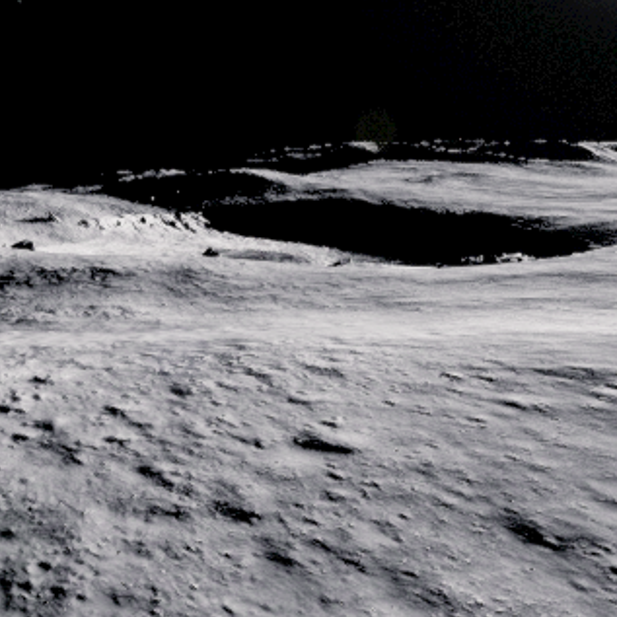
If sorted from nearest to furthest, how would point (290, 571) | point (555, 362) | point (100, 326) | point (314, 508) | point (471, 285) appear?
1. point (290, 571)
2. point (314, 508)
3. point (555, 362)
4. point (100, 326)
5. point (471, 285)

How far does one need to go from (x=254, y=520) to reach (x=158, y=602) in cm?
233

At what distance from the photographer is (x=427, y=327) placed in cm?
3174

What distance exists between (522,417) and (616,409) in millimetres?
2466

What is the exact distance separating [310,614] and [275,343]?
17.3 m

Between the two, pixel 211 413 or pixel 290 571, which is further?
pixel 211 413

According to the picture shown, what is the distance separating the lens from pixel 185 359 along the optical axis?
22137 mm

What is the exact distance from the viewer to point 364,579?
9.83 metres

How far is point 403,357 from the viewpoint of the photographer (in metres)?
22.1

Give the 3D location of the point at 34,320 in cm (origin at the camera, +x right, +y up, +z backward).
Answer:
(-2081, -72, -4701)

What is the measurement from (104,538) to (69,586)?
118 cm

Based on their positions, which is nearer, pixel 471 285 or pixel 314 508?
pixel 314 508

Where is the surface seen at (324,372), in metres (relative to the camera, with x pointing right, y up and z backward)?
(0.45, -1.90, -19.89)

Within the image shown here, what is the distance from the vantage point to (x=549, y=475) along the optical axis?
41.7 feet

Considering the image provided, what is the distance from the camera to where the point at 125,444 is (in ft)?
46.7

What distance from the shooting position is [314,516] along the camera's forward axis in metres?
11.4

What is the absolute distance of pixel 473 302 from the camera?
45.3m

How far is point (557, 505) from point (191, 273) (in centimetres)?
5730

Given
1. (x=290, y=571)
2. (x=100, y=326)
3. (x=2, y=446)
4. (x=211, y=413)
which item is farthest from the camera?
(x=100, y=326)

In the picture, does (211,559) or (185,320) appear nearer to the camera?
(211,559)

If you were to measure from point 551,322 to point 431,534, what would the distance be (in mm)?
24759

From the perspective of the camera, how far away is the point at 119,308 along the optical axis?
51148mm

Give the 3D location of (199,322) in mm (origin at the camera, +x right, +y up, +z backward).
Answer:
(-7606, -773, -43385)
